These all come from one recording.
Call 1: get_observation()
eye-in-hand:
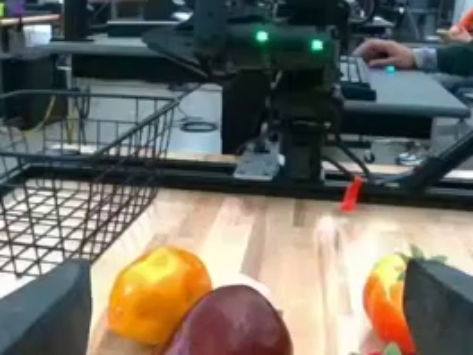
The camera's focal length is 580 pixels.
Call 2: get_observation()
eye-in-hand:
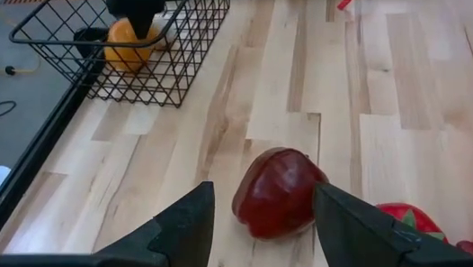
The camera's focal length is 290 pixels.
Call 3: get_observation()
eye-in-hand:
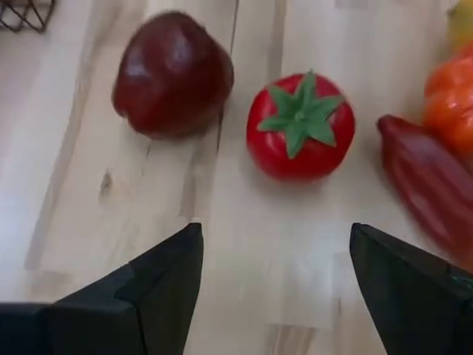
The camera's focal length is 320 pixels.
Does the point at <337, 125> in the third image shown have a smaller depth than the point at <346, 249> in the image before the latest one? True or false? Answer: false
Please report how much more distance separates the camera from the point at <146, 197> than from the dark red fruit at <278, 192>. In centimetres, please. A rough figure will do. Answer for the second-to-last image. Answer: about 10 cm
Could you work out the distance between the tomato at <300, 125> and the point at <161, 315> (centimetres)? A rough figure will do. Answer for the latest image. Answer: about 13 cm
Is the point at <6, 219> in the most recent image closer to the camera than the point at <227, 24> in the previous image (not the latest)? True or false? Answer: true
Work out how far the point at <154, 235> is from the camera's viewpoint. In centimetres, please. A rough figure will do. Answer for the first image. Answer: about 61 cm
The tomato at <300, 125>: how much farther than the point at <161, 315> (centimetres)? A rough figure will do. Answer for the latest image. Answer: about 11 cm
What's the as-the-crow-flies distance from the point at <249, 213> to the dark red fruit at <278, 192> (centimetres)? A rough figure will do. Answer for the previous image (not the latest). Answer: about 3 cm
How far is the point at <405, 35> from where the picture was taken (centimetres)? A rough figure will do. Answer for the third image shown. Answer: about 26 cm
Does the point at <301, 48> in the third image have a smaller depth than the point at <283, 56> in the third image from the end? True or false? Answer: true
